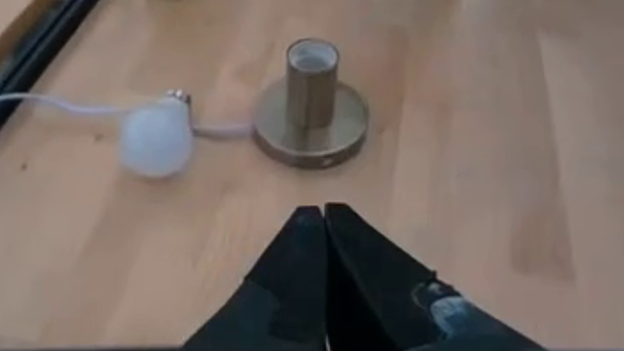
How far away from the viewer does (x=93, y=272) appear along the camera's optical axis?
404 mm

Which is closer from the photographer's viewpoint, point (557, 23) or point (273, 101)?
point (273, 101)

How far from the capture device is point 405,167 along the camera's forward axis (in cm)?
48.1

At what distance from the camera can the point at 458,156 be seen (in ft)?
1.609

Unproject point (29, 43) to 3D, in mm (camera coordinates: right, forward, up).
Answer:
(-284, 549, 132)

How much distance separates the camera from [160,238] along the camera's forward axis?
424mm

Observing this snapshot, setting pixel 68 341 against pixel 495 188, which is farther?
pixel 495 188

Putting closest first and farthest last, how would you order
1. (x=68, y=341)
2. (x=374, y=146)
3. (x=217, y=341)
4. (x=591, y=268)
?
(x=217, y=341) → (x=68, y=341) → (x=591, y=268) → (x=374, y=146)

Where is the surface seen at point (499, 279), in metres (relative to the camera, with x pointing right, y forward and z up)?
(0.129, 0.413, -0.071)

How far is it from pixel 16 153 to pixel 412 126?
344 mm

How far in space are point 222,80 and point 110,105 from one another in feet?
0.352

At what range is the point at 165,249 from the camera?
1.374 ft

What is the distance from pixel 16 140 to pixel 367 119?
12.09 inches

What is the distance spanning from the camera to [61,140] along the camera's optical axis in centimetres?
48.7

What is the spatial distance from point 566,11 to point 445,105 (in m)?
0.219

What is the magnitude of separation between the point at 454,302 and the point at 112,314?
13.96 inches

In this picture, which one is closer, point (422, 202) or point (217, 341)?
point (217, 341)

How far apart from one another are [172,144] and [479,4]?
1.284 feet

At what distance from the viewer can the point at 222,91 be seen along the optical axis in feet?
1.760

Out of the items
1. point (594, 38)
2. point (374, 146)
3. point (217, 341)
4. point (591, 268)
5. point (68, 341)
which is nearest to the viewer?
point (217, 341)

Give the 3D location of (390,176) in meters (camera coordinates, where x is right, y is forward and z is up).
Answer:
(0.063, 0.473, 0.000)

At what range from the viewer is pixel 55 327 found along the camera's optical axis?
375 mm

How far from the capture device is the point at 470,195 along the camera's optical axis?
1.518 feet
